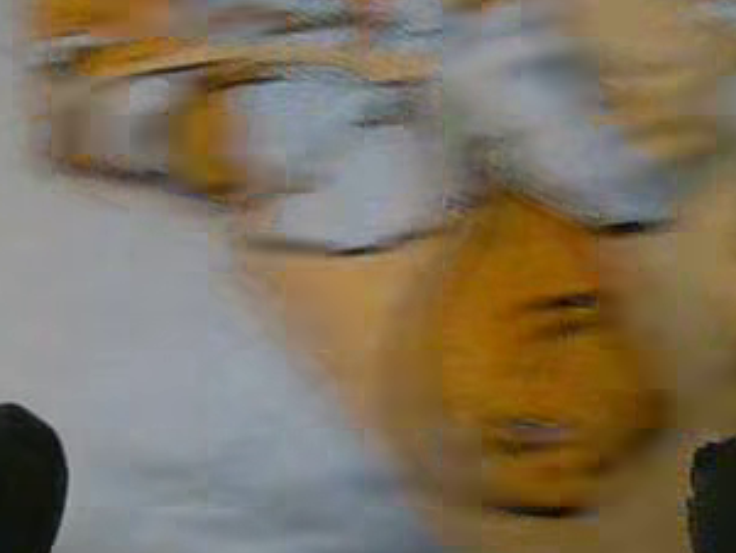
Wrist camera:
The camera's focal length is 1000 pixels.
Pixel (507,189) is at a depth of 17.4 in.
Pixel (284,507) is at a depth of 16.4 in.
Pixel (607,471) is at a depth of 15.8 in.
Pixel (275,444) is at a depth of 16.8 in.
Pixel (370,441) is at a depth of 16.7 in.
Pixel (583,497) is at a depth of 15.8 in.
